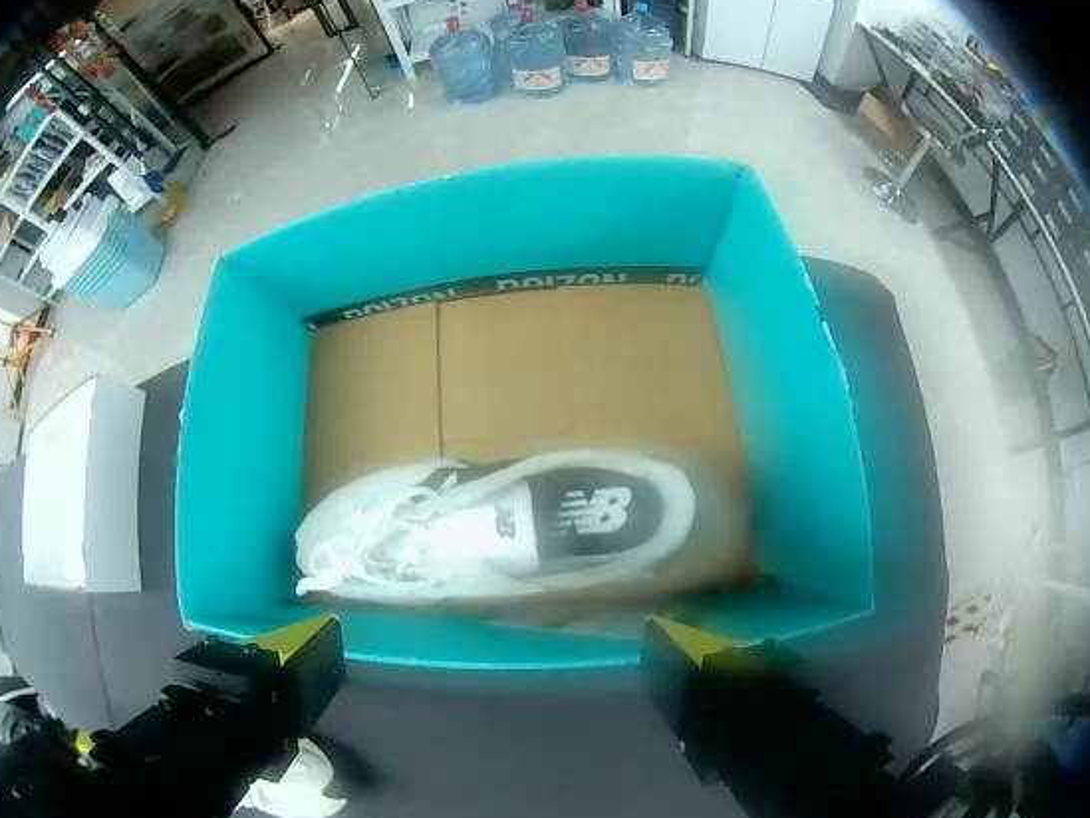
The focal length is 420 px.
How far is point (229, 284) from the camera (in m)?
0.260
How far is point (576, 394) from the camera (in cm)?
33.5
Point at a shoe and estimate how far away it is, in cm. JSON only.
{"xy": [433, 531], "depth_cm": 24.5}
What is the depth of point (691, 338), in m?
0.323
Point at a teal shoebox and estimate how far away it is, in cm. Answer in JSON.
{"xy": [578, 217], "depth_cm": 26.1}
